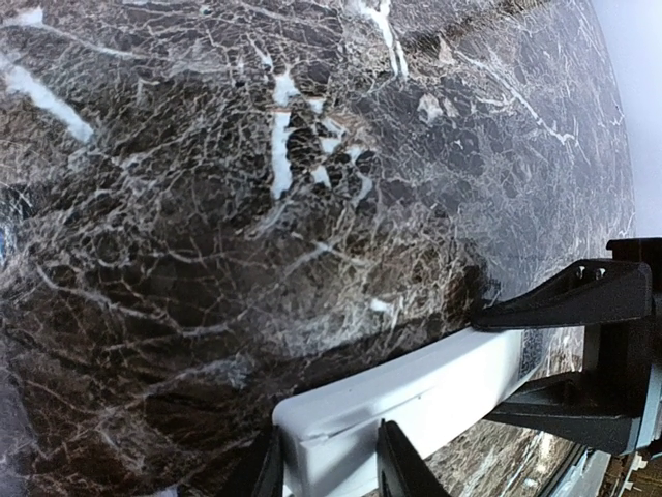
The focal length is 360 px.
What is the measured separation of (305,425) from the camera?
8.8cm

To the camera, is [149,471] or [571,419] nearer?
[149,471]

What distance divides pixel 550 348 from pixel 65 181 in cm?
28.6

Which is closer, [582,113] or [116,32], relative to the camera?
[116,32]

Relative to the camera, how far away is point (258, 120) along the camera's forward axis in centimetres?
9.5

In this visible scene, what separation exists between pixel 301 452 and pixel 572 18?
508 millimetres

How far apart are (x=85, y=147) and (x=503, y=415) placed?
7.08 inches

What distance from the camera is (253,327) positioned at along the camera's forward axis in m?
0.10

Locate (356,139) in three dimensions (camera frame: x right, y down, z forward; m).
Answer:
(0.011, -0.037, 0.114)

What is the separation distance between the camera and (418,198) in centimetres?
13.1

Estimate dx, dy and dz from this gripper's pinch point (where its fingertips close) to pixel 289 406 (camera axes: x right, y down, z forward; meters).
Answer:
(-0.012, -0.008, 0.004)

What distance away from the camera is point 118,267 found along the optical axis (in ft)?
0.25

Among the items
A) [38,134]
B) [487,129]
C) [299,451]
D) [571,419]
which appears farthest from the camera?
[487,129]

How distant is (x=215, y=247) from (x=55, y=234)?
42 millimetres

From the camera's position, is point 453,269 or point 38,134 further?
point 453,269

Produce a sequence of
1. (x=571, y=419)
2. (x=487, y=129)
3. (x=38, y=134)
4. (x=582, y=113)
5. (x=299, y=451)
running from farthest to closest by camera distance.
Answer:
(x=582, y=113)
(x=487, y=129)
(x=571, y=419)
(x=299, y=451)
(x=38, y=134)

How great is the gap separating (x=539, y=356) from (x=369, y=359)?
104mm

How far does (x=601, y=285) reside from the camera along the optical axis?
0.11m

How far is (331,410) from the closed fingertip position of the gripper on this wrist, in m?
0.009

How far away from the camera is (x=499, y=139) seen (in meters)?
0.17

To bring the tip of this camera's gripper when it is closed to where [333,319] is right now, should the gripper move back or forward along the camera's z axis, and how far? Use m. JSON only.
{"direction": "forward", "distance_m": 0.019}

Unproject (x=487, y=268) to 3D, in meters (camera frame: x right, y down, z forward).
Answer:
(0.080, 0.009, 0.159)

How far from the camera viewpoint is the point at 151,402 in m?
0.08

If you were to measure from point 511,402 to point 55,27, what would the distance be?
0.22m

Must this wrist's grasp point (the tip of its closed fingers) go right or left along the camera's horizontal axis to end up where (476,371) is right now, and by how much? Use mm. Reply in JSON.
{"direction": "right", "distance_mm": 56}

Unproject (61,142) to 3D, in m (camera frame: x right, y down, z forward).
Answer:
(-0.063, -0.026, 0.067)

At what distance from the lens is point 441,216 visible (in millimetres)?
138
